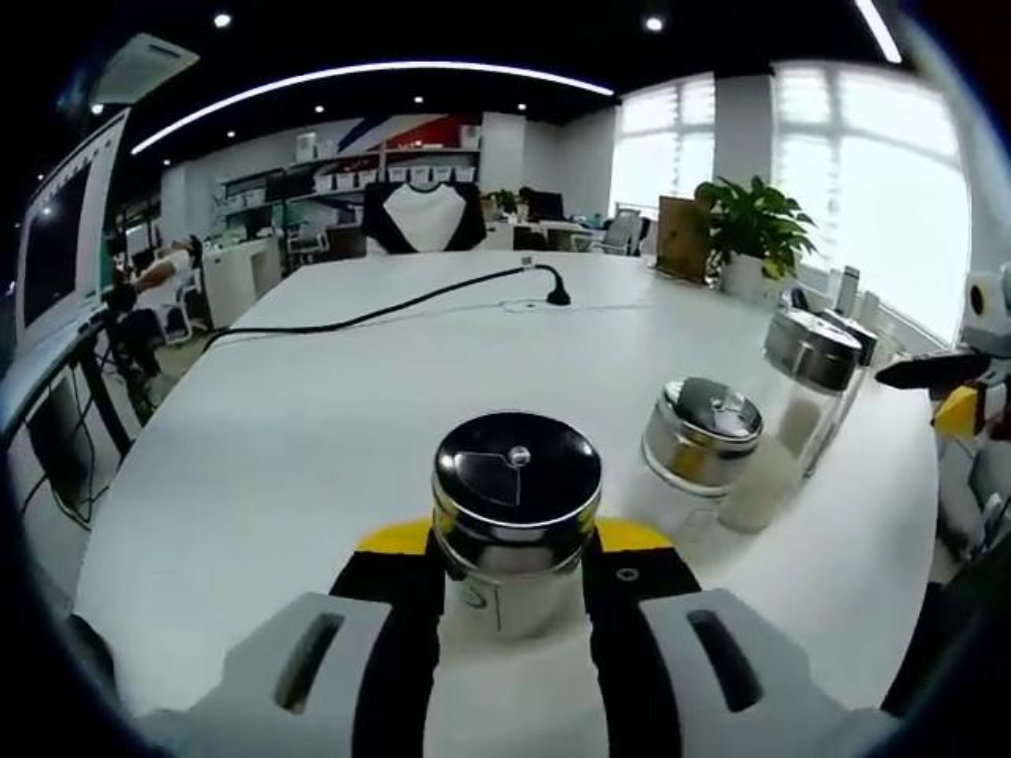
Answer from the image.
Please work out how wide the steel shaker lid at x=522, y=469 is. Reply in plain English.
43 millimetres or so.
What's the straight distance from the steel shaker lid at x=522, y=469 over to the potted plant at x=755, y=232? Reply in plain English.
Roughly 948 millimetres.
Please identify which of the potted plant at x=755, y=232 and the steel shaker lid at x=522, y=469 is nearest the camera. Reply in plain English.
It looks like the steel shaker lid is nearer.
